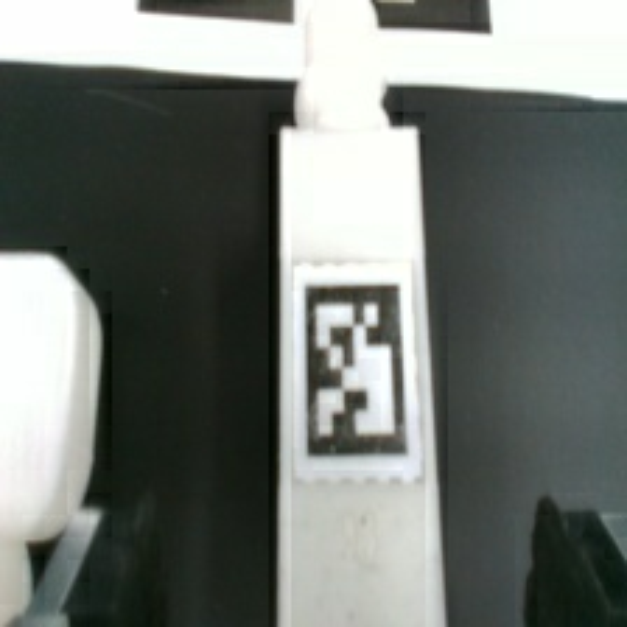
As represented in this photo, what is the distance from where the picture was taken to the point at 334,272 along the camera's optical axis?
9.3 cm

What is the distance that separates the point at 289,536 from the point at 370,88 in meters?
0.063

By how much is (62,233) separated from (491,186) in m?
0.122

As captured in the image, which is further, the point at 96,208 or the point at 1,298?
the point at 96,208

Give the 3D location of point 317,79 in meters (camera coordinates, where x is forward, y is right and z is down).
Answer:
(0.109, 0.000, -0.032)

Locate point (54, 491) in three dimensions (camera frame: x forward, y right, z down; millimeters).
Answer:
(93, -55, 22)

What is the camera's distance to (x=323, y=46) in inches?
4.37

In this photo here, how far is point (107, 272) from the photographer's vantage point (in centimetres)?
12.2

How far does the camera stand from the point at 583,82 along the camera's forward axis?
0.449 ft

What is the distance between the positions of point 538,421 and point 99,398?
0.381 ft

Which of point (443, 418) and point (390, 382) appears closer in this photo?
point (390, 382)

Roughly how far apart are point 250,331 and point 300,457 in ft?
0.132

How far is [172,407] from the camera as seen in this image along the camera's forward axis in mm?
116

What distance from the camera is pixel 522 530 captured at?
11.3cm

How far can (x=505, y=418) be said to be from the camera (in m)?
0.118

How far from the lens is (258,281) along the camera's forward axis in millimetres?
123

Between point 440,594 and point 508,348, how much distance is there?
0.054 m

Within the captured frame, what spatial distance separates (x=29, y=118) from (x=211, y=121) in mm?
53

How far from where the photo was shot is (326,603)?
8.1 centimetres

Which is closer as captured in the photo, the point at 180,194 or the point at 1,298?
the point at 1,298

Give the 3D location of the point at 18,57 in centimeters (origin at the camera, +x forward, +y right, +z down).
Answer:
(13.3, -9.0, -4.3)
